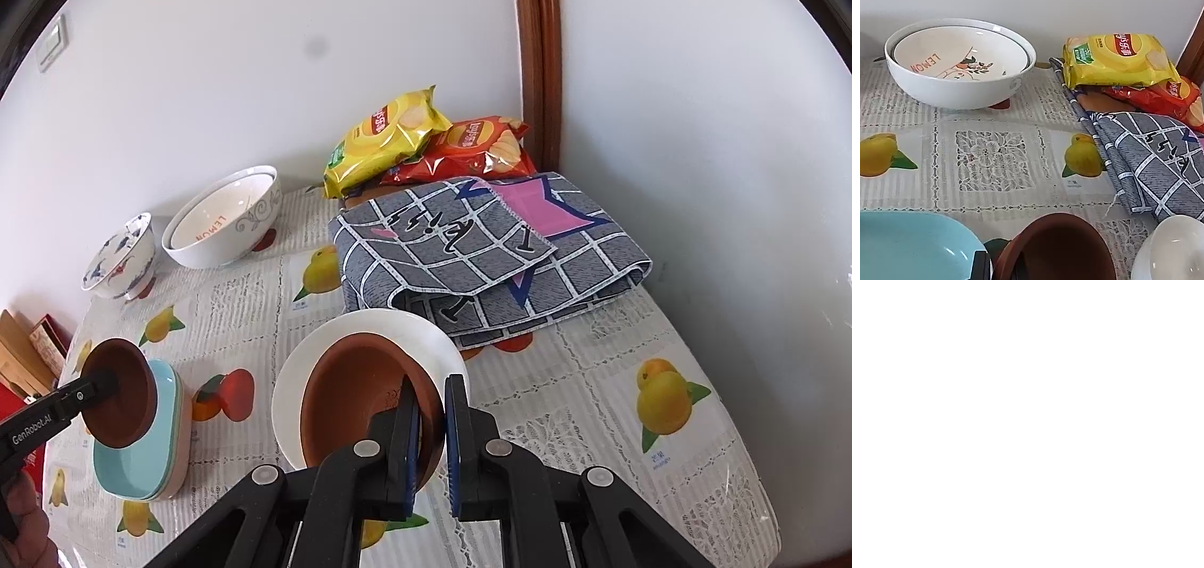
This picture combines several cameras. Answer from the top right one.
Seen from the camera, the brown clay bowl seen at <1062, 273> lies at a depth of 5in.
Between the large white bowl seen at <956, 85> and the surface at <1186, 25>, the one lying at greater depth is the surface at <1186, 25>.
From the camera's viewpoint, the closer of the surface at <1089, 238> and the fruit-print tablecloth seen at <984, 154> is the surface at <1089, 238>.
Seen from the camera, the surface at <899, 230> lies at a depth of 8in.
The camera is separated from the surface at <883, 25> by 15in.
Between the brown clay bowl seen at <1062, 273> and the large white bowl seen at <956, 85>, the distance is 9in.
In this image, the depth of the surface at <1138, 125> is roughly 14in.
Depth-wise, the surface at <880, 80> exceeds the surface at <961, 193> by 4in.
